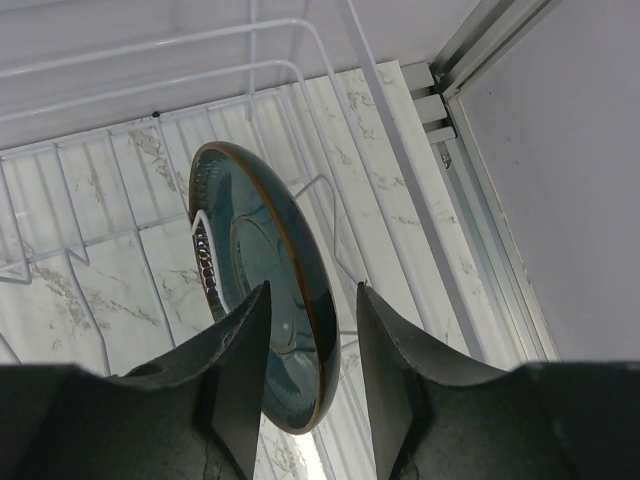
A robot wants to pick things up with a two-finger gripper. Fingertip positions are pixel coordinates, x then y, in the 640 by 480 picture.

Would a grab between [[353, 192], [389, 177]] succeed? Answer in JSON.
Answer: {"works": false, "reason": "blocked"}

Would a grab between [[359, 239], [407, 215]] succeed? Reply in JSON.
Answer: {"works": true}

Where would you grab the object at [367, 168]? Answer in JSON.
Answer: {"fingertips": [[362, 233], [400, 213]]}

